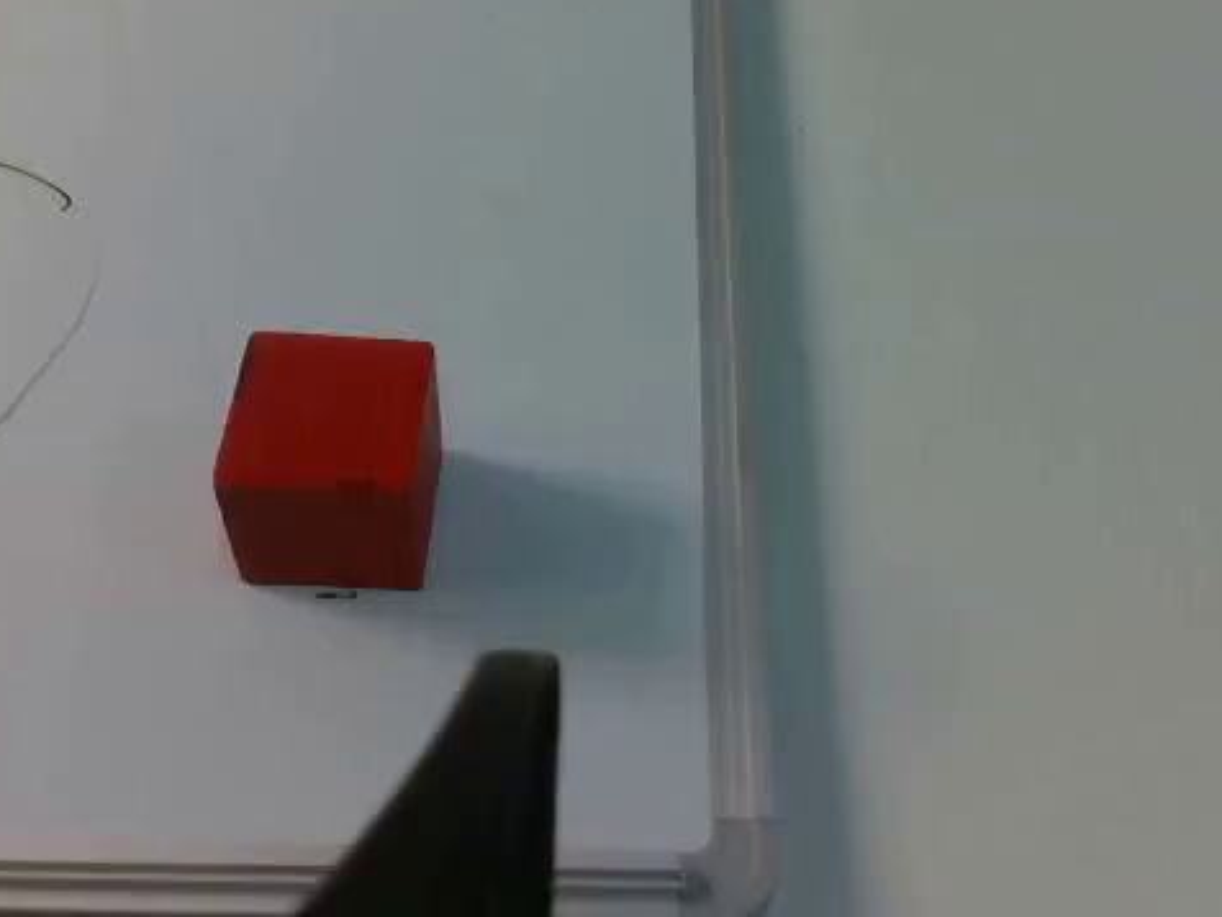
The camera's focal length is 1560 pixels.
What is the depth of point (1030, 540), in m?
0.453
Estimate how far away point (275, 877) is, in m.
0.381
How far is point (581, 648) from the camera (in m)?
0.421
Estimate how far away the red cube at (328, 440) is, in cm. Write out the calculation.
Physical size ~ 7.0 cm
Opposite edges: (319, 589), (336, 335)
Size in pixels = sqrt((336 - 319)**2 + (589 - 335)**2) = 255 px
Depth = focal length * physical size / size in pixels = 1560 * 7.0 / 255 = 42.8 cm
